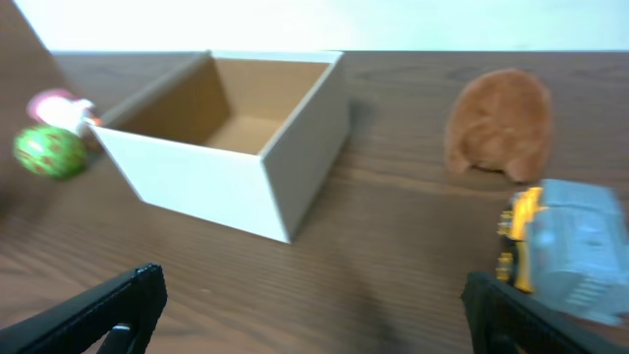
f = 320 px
The lateral correction needed for the toy truck at pixel column 562, row 231 is to the right.
Measured against the claw, the green ball lies left.
